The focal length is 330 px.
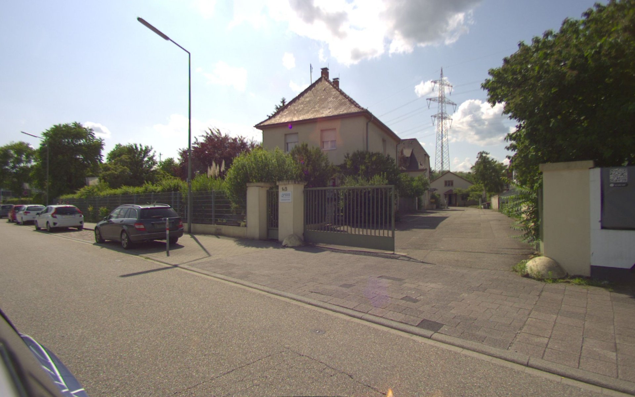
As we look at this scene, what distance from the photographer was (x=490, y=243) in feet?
36.6

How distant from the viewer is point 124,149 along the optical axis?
161ft

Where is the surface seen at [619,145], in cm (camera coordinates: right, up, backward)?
(573, 95, -616)

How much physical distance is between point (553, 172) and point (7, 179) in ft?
245

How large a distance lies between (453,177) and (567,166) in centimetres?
7510

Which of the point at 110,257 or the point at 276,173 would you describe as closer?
the point at 110,257

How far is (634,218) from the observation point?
5.70 m

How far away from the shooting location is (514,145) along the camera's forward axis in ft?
24.7

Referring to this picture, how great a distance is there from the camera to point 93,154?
4098 cm

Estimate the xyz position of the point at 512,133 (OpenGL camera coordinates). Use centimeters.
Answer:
(410, 127, -677)

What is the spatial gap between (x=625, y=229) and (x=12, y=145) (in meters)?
78.4

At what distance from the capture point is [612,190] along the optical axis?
231 inches

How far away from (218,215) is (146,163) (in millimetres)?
38282

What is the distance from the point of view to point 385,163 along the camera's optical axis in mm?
20356

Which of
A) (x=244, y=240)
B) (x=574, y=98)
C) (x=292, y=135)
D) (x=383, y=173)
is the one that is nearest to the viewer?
(x=574, y=98)

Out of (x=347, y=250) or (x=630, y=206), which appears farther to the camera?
(x=347, y=250)

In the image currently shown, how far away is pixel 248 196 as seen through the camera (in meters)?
12.8

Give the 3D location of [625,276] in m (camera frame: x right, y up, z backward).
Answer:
(5.44, -1.34, -5.74)

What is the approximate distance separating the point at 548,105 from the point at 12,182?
74318 mm

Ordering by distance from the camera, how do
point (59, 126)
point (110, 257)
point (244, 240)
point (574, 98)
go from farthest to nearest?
point (59, 126)
point (244, 240)
point (110, 257)
point (574, 98)

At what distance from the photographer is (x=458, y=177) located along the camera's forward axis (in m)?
75.5

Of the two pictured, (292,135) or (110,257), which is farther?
(292,135)

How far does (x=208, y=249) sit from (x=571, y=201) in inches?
367
